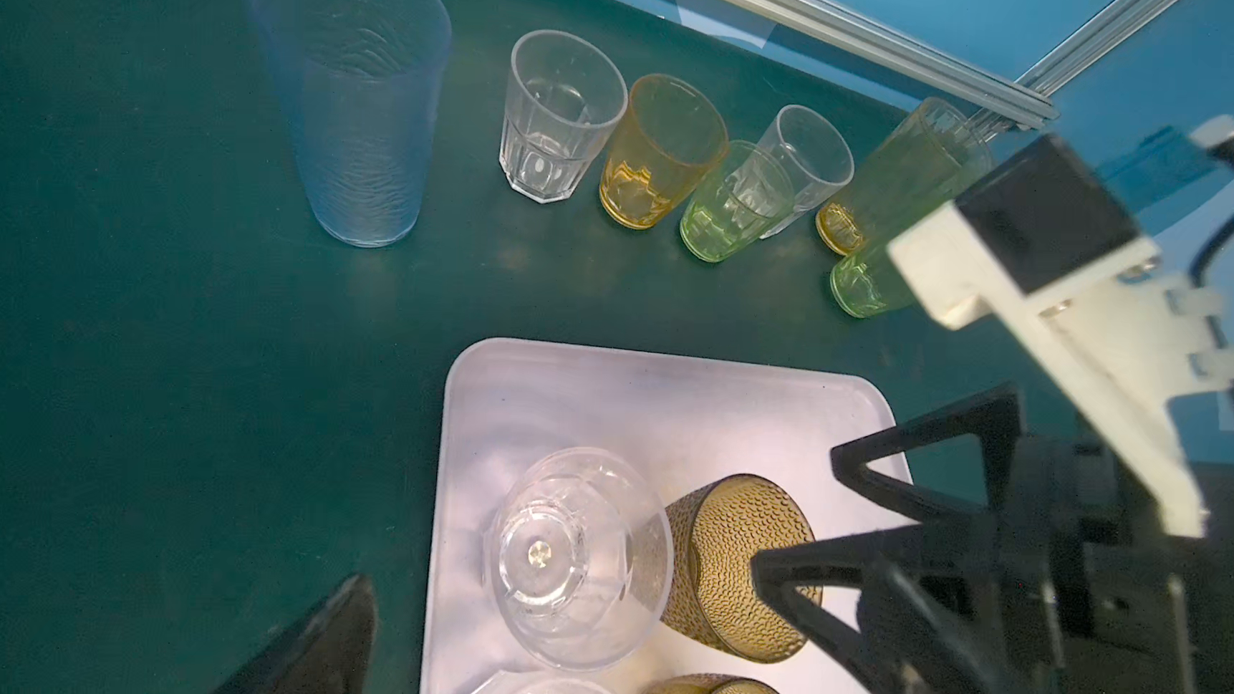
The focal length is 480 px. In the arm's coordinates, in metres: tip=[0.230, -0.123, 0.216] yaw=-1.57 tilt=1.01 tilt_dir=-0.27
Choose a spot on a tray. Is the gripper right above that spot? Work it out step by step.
Tray: pixel (699, 419)
Where the gripper would land: (465, 589)
Gap right in the image ≈ 0.153 m
Gap up in the image ≈ 0.102 m
Image right, in the arm's axes = (cos(yaw), sin(yaw)) = (cos(-1.57), sin(-1.57)) = (0.001, -1.000)
Image up, in the arm's axes = (-sin(yaw), cos(yaw)) = (1.000, 0.001)
Move = gap right · image right + gap up · image up = 0.153 · (0.001, -1.000) + 0.102 · (1.000, 0.001) = (0.102, -0.153) m
New position = tip + move = (0.230, -0.123) + (0.102, -0.153) = (0.332, -0.276) m
Distance to move = √(0.102² + (-0.153)²) = 0.184 m
Lined up (within 0.02 m)? 0.184 ≥ 0.02, so no
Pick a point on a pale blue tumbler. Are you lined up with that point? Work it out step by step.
Pale blue tumbler: pixel (350, 19)
Where the gripper would land: (465, 589)
Gap right in the image ≈ -0.105 m
Gap up in the image ≈ 0.239 m
Image right, in the arm's axes = (cos(yaw), sin(yaw)) = (cos(-1.57), sin(-1.57)) = (0.001, -1.000)
Image up, in the arm's axes = (-sin(yaw), cos(yaw)) = (1.000, 0.001)
Move = gap right · image right + gap up · image up = -0.105 · (0.001, -1.000) + 0.239 · (1.000, 0.001) = (0.239, 0.105) m
New position = tip + move = (0.230, -0.123) + (0.239, 0.105) = (0.469, -0.018) m
Distance to move = √(0.239² + 0.105²) = 0.261 m
Lined up (within 0.02 m)? 0.261 ≥ 0.02, so no
